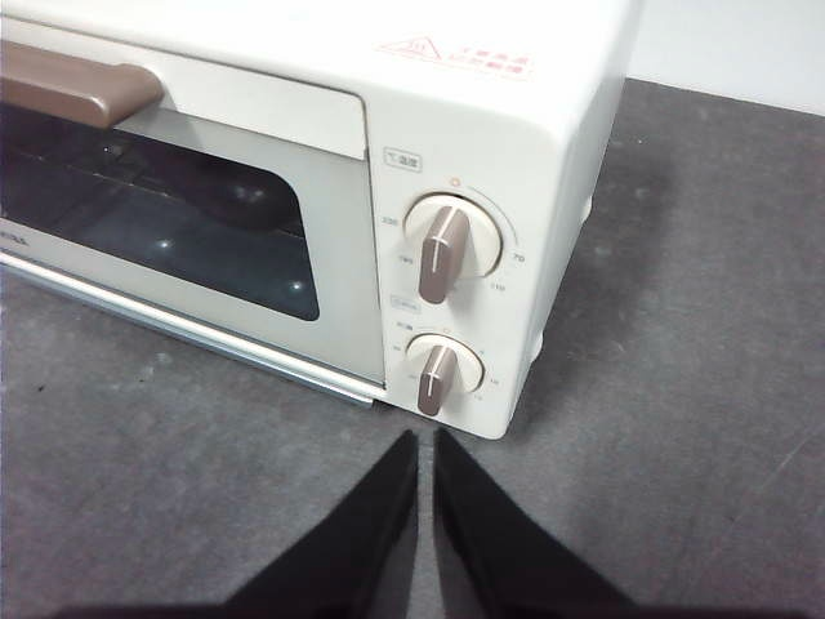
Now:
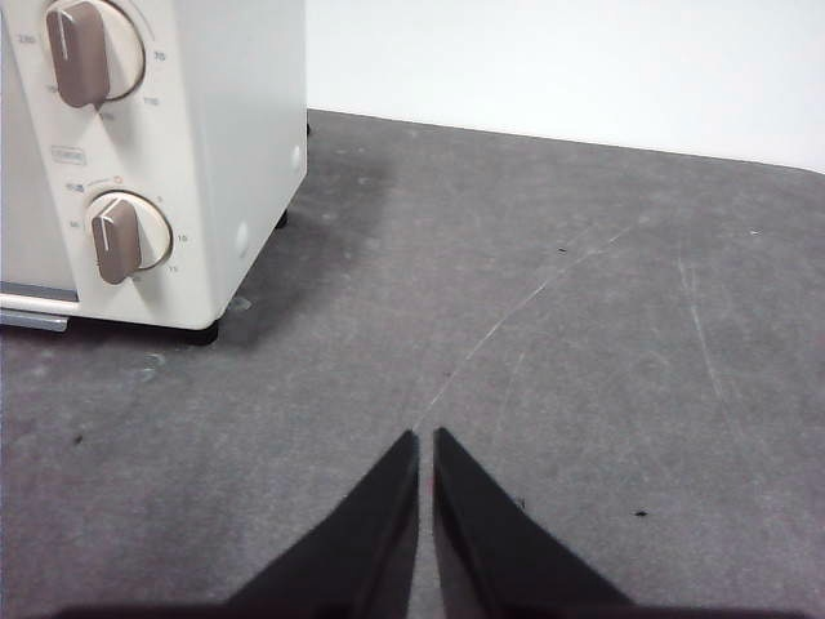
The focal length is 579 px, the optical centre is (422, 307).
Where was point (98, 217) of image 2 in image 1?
[427, 373]
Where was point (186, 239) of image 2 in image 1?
[497, 383]
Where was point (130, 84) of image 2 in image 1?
[481, 272]
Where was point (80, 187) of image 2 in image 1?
[409, 327]
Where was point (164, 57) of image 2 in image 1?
[523, 259]
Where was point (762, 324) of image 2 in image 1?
out of view
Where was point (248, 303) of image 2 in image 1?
hidden
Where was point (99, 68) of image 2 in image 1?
[458, 266]
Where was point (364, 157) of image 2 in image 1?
[642, 155]
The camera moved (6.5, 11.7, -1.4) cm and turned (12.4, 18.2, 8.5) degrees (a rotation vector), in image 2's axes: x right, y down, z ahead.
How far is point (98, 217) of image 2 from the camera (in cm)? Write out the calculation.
Same point in image 1: (427, 373)
Lens distortion: small
Corrected for the turn = (427, 373) rotated by (-12.4, -18.2, -8.5) degrees = (253, 525)
Disparity in y = 525 − 217 = 308 px
Pixels from centre = 525 − 307 = 218 px
Depth = (focal length × move down − pixels from centre × move ahead) / disparity = (579 × 11.7 − 218 × (-1.4)) / 308 = (6774.3 − (-305.2)) / 308 = 7079.5 / 308 = 23.0 cm
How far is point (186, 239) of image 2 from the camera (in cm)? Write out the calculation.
Same point in image 1: (497, 383)
Lens distortion: small
Corrected for the turn = (497, 383) rotated by (-12.4, -18.2, -8.5) degrees = (331, 519)
Disparity in y = 519 − 239 = 280 px
Pixels from centre = 519 − 307 = 212 px
Depth = (focal length × move down − pixels from centre × move ahead) / disparity = (579 × 11.7 − 212 × (-1.4)) / 280 = (6774.3 − (-296.8)) / 280 = 7071.1 / 280 = 25.3 cm
